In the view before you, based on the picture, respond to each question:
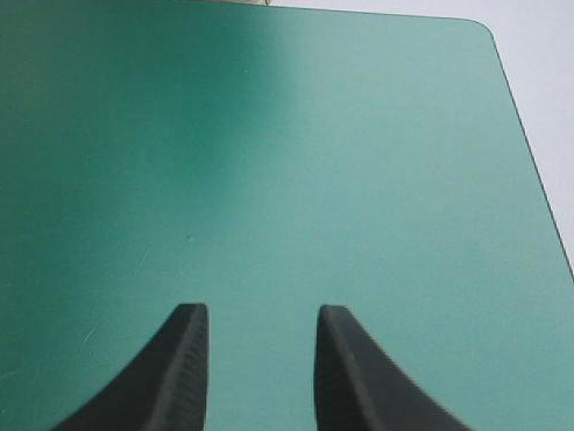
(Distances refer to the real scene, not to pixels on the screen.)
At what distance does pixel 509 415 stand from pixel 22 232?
414 millimetres

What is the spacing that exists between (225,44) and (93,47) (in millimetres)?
155

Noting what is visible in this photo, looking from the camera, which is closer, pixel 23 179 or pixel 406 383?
pixel 406 383

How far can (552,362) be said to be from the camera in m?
0.457

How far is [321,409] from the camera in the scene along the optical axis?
114 mm

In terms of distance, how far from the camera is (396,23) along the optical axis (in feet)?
2.386

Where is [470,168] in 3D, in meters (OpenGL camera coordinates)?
(0.181, 0.047, -0.579)

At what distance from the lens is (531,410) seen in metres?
0.433

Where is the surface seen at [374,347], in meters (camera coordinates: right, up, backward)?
(0.015, -0.023, -0.102)

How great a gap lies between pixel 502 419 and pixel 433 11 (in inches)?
75.01

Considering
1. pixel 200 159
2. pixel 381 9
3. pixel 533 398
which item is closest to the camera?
pixel 533 398

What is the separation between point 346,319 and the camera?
0.110 metres

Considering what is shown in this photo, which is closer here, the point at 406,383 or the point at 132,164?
the point at 406,383

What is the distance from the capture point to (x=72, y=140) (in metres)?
0.566

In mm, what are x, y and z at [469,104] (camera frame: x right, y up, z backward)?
(199, 122, -639)

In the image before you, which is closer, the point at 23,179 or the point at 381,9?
the point at 23,179

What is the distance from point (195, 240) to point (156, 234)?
1.36 inches

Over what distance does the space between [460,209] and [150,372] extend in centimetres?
49.1

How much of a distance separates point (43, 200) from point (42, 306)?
112mm

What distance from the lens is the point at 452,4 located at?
6.917 feet

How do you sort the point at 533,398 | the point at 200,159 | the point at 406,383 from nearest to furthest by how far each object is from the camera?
the point at 406,383 → the point at 533,398 → the point at 200,159

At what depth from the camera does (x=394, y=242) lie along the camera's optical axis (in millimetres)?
516

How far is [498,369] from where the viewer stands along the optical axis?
0.450m
